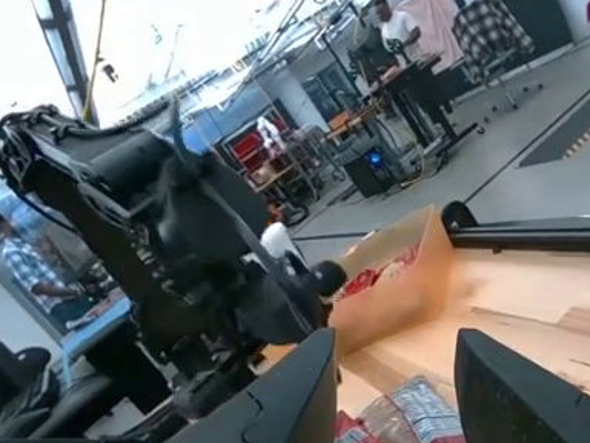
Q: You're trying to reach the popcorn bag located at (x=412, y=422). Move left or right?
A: That's right.
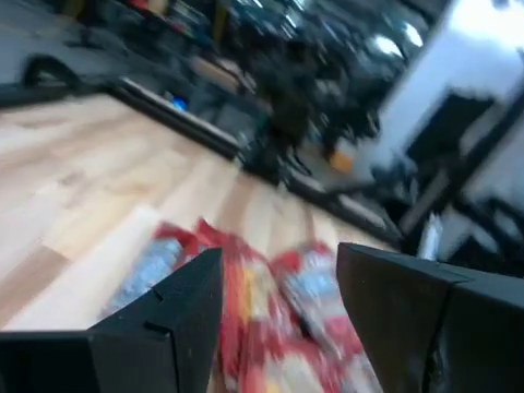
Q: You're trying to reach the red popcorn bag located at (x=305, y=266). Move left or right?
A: That's right.
